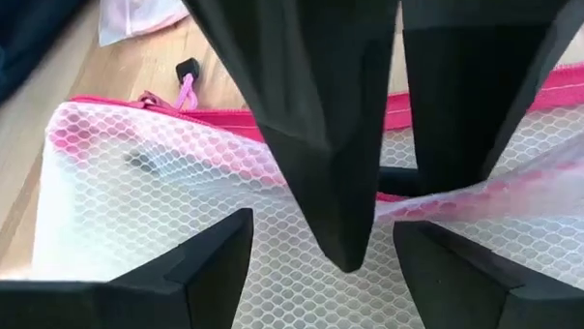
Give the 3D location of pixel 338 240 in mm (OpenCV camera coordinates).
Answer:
(13, 21, 86)

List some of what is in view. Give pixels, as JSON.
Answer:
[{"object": "mesh", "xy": [159, 216]}]

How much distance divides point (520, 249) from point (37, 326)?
0.134 metres

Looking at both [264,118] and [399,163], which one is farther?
[399,163]

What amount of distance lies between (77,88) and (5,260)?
115 millimetres

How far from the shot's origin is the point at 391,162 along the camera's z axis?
0.450 ft

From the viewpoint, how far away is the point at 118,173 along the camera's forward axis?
139 millimetres

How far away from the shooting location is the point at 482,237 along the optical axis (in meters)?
0.112

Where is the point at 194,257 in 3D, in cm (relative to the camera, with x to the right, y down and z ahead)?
(-2.1, 2.0, 6.8)

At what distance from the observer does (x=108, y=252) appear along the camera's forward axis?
0.128m

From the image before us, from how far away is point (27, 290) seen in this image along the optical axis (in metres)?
0.035

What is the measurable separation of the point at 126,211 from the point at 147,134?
0.113 feet

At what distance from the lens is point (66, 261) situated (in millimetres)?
128

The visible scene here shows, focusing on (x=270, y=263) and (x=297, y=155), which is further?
(x=270, y=263)

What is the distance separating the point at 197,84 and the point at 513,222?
0.174 m

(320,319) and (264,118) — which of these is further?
(320,319)

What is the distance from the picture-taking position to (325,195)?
0.247 feet

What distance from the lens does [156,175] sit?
0.137 metres
